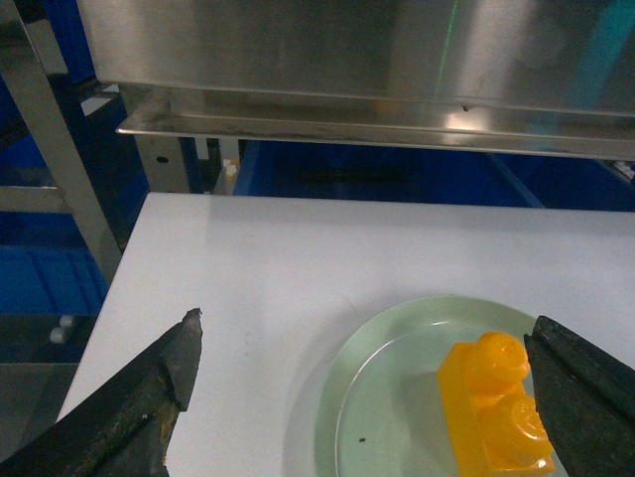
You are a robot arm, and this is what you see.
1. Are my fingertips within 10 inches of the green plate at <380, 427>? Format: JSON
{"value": true}
